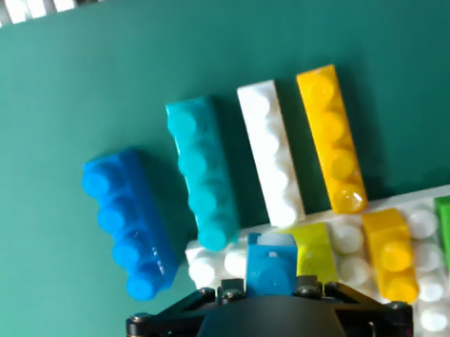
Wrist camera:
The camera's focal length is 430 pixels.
Prompt: Which side edge, left or right, could the blue brick seen at (114, 184) reach only after the longer sideways trip?
Response: Right.

Prompt: After rotating the image a quarter turn to the left, would the yellow brick seen at (318, 81) sit below or above the blue brick seen at (114, 184)?
Response: Above.

